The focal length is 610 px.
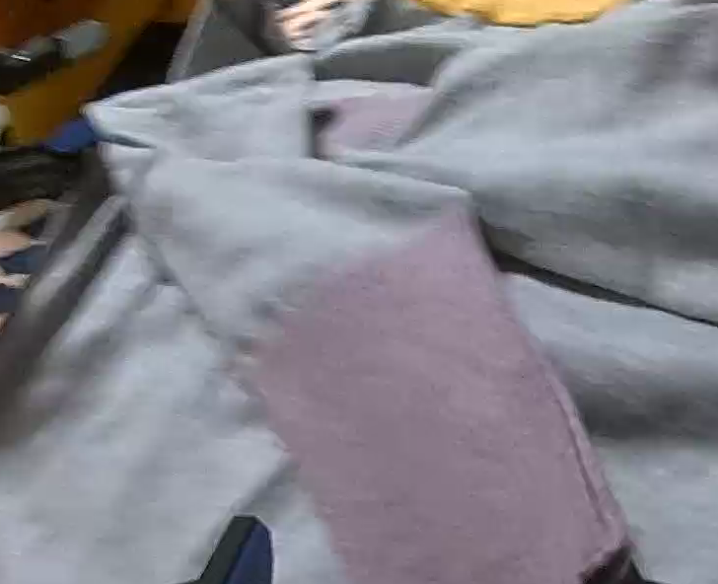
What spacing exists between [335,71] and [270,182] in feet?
0.39

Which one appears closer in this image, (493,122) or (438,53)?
(493,122)

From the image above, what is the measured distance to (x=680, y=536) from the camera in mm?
106

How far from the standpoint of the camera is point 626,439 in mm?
128

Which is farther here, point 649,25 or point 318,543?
point 649,25

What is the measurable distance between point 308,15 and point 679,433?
1.439ft

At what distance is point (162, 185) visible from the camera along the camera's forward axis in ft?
0.84

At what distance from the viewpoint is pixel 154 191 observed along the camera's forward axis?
0.26 m

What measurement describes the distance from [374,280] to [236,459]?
0.213 ft

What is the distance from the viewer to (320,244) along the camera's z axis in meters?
0.19

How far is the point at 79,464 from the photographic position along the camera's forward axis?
20.6 centimetres

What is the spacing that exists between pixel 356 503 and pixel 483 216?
0.09 meters

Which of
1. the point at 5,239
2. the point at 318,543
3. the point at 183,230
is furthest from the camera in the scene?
the point at 5,239

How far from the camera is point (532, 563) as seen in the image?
0.348 ft

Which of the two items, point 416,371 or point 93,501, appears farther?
point 93,501

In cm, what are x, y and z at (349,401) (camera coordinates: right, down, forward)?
(-0.3, 2.8, 15.6)

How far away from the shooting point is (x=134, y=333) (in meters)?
0.24

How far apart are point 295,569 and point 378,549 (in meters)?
0.02

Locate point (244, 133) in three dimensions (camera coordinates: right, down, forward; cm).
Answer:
(-5.3, -7.3, 26.9)

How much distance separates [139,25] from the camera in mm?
446

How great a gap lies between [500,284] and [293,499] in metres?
0.08

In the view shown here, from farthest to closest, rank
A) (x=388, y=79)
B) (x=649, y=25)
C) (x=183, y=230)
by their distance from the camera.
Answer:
(x=388, y=79) → (x=183, y=230) → (x=649, y=25)

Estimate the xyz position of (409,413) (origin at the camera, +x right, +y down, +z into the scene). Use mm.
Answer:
(12, 29, 144)
